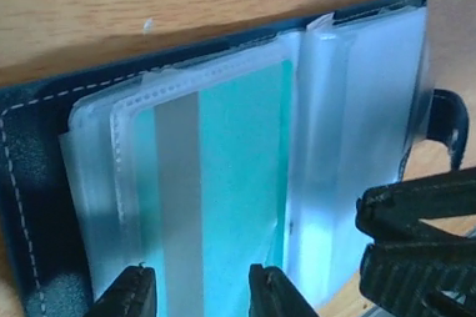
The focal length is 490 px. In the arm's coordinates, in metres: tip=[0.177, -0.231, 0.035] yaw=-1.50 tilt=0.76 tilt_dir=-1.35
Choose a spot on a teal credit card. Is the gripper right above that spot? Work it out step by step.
Teal credit card: at (210, 147)
Where the gripper would land: (155, 258)
Error right in the picture ≈ 0.017 m
Error up in the picture ≈ 0.021 m
Picture right, in the arm's axes = (cos(yaw), sin(yaw)) = (cos(-1.50), sin(-1.50)) = (0.071, -0.997)
Picture up, in the arm's axes = (-sin(yaw), cos(yaw)) = (0.997, 0.071)
Move = error right * picture right + error up * picture up = 0.017 * (0.071, -0.997) + 0.021 * (0.997, 0.071) = (0.022, -0.015) m
Target = tip + move = (0.177, -0.231) + (0.022, -0.015) = (0.199, -0.246) m
Distance to move = sqrt(0.022^2 + (-0.015)^2) = 0.027 m
Lined up (within 0.02 m)? 0.027 >= 0.02, so no
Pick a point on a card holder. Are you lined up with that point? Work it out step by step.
Card holder: at (21, 117)
Where the gripper would land: (155, 258)
Error right in the picture ≈ -0.021 m
Error up in the picture ≈ 0.035 m
Picture right, in the arm's axes = (cos(yaw), sin(yaw)) = (cos(-1.50), sin(-1.50)) = (0.071, -0.997)
Picture up, in the arm's axes = (-sin(yaw), cos(yaw)) = (0.997, 0.071)
Move = error right * picture right + error up * picture up = -0.021 * (0.071, -0.997) + 0.035 * (0.997, 0.071) = (0.033, 0.023) m
Target = tip + move = (0.177, -0.231) + (0.033, 0.023) = (0.210, -0.208) m
Distance to move = sqrt(0.033^2 + 0.023^2) = 0.040 m
Lined up (within 0.02 m)? 0.040 >= 0.02, so no
